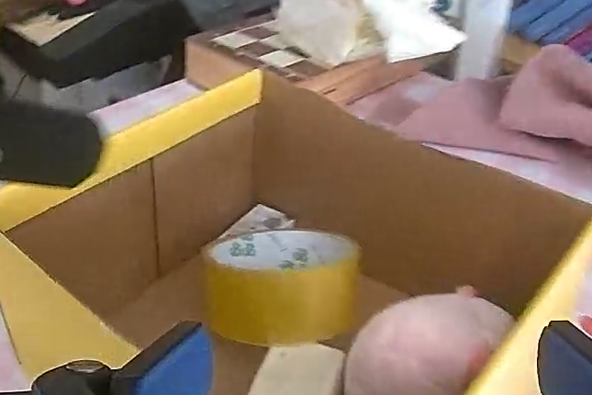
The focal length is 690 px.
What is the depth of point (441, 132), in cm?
60.0
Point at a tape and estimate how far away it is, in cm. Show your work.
Position in the image: (284, 283)
Edge pixels: (205, 287), (356, 287)
Size in the image = 356 - 205 = 151 px
True size ~ 8.3 cm
Depth = focal length * true size / size in the image = 690 * 8.3 / 151 = 37.9 cm
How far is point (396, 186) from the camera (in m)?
0.406
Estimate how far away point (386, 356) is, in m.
0.309
